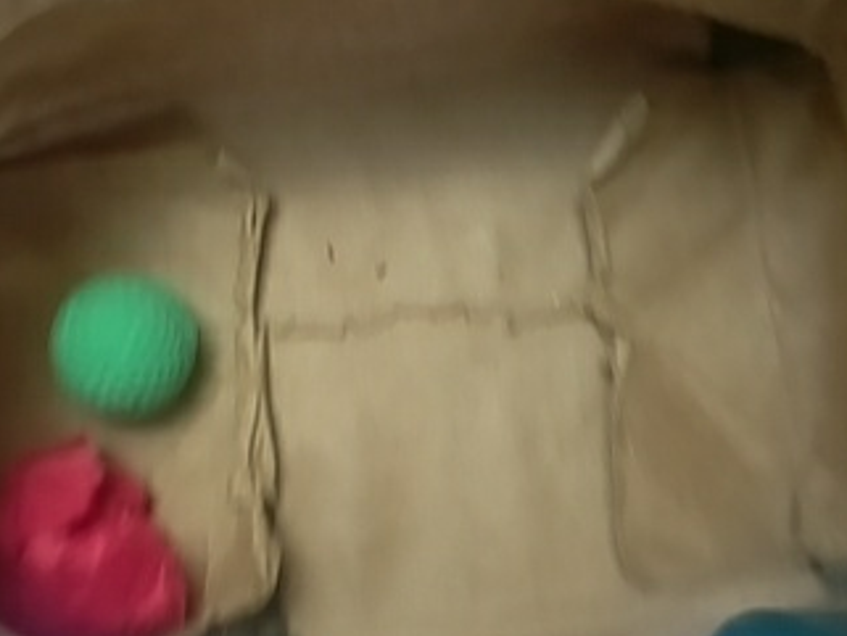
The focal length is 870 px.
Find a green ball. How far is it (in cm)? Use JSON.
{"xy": [125, 339], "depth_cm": 23.7}
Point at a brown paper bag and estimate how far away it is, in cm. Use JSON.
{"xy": [600, 220], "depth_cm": 25.6}
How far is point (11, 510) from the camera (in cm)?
24.2
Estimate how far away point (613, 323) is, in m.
0.257
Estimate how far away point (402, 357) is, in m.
0.264
